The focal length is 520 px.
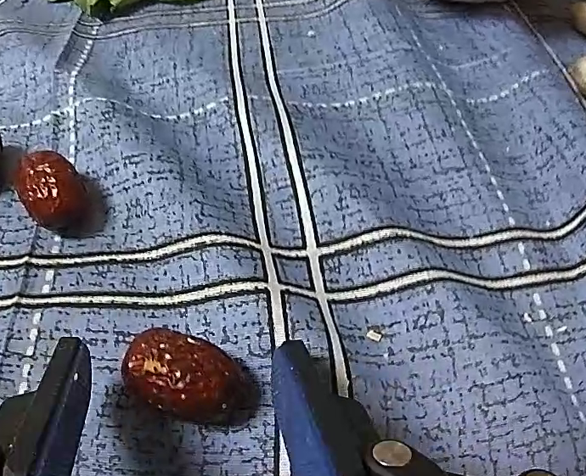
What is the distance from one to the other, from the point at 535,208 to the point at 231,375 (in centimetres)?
11.7

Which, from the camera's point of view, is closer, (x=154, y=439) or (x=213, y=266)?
(x=154, y=439)

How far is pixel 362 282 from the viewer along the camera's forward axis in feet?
0.487

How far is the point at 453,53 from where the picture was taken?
218 mm

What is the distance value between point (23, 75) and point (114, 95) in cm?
5.6

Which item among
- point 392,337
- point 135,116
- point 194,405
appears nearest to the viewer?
point 194,405

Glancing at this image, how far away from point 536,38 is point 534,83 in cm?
4.4

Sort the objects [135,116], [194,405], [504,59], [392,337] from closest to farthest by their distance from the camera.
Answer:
[194,405], [392,337], [135,116], [504,59]

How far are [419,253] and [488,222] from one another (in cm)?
2.9

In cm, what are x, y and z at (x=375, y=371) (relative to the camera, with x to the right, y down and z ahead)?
(2.2, 3.4, 13.2)

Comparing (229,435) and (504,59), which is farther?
(504,59)

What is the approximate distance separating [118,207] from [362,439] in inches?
4.40

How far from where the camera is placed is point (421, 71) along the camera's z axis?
20.3 centimetres

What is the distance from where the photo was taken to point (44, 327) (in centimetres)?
13.6

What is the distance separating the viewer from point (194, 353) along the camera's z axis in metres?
0.120

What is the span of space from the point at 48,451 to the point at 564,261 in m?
0.155

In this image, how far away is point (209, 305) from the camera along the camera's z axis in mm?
141

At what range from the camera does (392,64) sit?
0.206 metres

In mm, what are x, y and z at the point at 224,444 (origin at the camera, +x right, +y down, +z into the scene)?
(-15, 50, 120)

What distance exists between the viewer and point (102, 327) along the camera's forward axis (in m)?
0.138

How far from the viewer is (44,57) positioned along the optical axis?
21.4cm

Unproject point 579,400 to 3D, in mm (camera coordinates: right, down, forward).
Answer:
(84, 45, 128)

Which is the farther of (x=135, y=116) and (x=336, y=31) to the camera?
(x=336, y=31)
